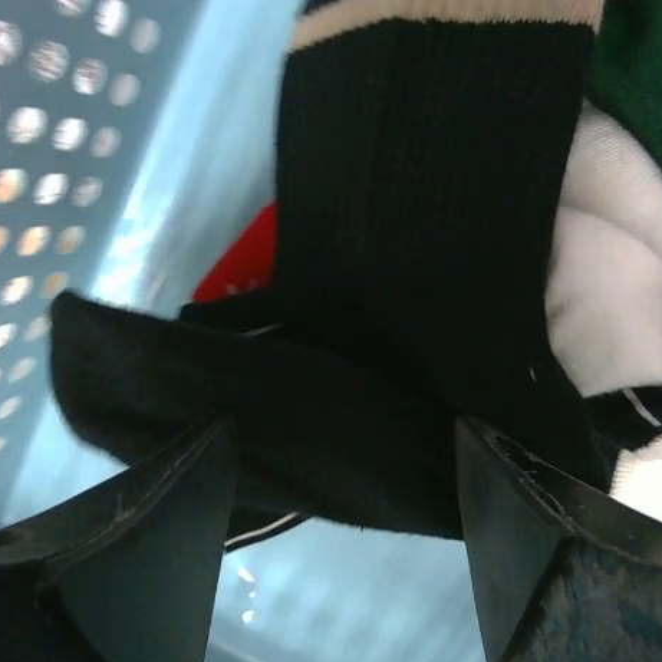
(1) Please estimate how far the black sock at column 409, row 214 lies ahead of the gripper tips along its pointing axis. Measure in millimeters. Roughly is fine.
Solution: 20 millimetres.
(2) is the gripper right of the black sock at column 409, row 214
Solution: No.
